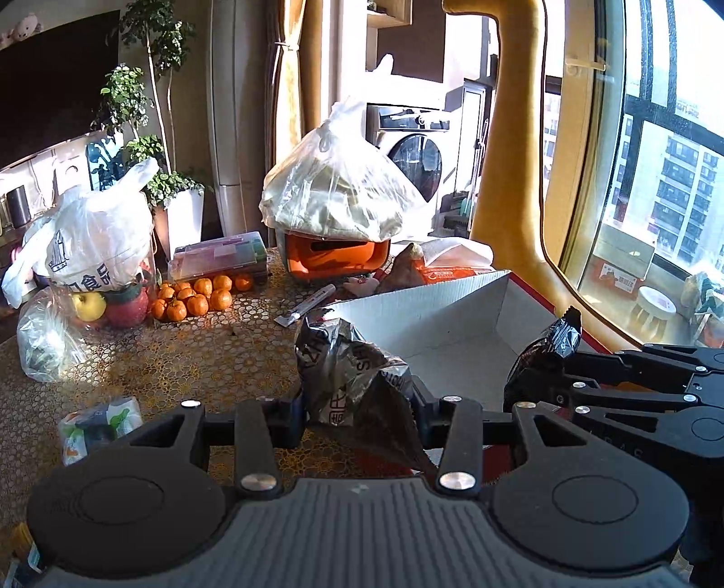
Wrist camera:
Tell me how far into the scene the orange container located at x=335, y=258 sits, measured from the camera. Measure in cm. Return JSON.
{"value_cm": 57}
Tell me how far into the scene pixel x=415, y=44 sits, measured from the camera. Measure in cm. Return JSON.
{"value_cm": 175}
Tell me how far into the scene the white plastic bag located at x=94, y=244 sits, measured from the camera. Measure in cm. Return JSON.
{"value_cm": 36}
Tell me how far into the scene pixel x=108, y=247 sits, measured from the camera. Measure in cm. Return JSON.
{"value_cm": 38}
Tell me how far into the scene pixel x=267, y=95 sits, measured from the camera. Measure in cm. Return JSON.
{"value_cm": 127}
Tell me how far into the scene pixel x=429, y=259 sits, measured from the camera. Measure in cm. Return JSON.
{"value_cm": 50}
